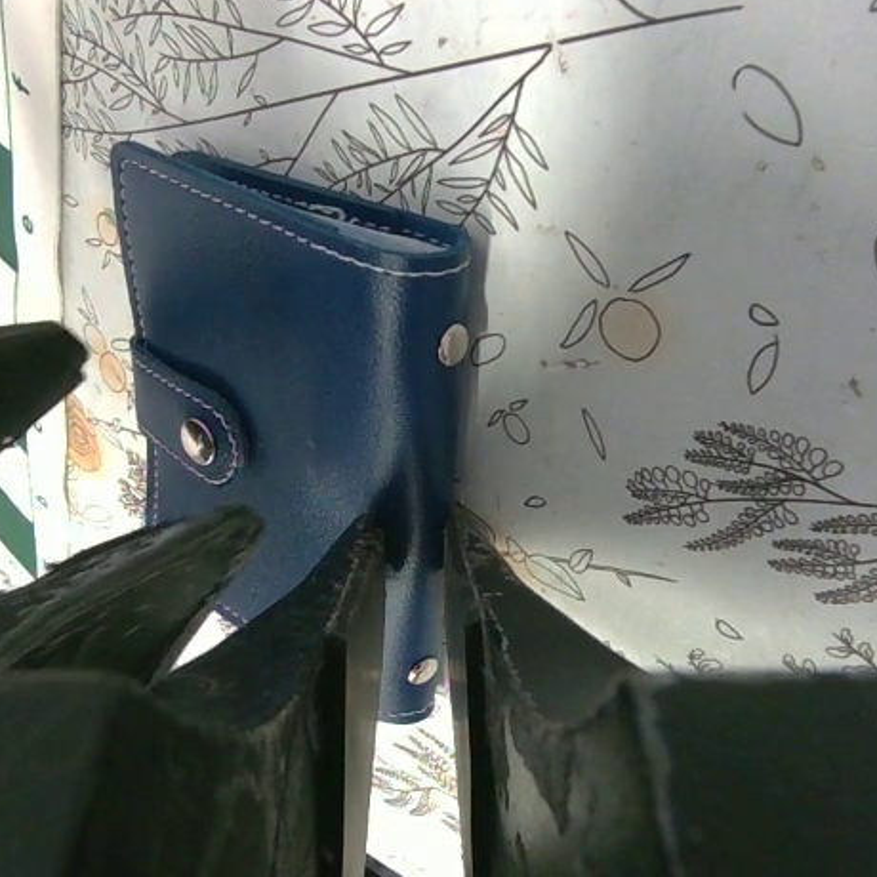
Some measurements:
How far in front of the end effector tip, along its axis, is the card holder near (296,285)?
2.2 cm.
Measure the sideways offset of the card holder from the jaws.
1.9 cm left.
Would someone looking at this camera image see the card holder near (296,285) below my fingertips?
No.
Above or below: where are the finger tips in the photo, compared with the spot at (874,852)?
Above.
